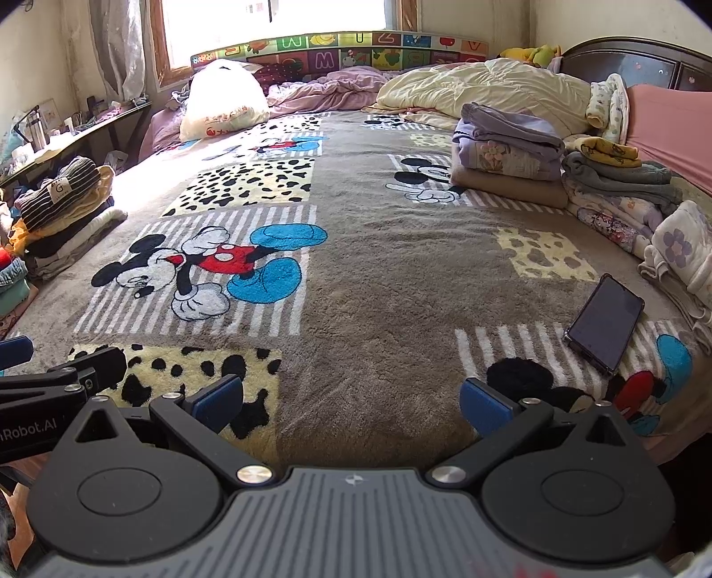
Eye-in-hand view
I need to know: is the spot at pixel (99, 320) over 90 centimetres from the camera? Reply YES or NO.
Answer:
NO
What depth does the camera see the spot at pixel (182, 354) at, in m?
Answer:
0.314 metres from the camera.
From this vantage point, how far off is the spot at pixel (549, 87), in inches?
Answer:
The camera is 31.6 inches from the spot at pixel (549, 87).
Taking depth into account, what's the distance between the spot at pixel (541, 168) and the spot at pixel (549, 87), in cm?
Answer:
66.0 centimetres
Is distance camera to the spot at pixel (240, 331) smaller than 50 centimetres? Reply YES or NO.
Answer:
YES
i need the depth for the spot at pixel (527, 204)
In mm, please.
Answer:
549 millimetres, roughly.
